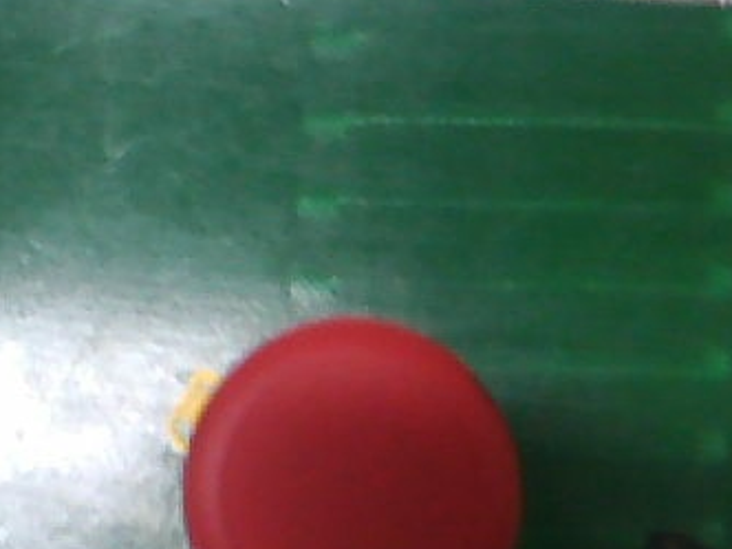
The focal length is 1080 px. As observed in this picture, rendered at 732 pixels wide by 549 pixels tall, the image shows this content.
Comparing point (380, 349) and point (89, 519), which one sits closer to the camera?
point (380, 349)

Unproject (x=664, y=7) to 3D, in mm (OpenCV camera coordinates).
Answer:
(55, -49, 212)

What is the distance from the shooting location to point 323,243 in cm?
20.1

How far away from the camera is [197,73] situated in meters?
0.205

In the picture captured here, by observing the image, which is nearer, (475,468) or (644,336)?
(475,468)

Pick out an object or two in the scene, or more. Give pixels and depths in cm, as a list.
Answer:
- red button (351, 492): 13.4 cm

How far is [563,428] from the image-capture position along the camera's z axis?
0.198 meters

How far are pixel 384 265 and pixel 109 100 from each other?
0.060 meters

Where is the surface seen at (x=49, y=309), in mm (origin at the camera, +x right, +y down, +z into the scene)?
(-58, 6, 195)

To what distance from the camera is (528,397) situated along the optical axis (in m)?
0.199

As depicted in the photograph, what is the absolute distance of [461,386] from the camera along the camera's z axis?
13.9 centimetres

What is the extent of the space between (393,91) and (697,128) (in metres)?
0.056

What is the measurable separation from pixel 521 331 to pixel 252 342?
0.049 m

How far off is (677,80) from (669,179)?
0.019 meters

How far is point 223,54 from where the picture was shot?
20.5 cm

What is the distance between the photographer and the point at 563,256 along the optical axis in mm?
203

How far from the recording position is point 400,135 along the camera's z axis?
0.205m

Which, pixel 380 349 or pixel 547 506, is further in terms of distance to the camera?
pixel 547 506
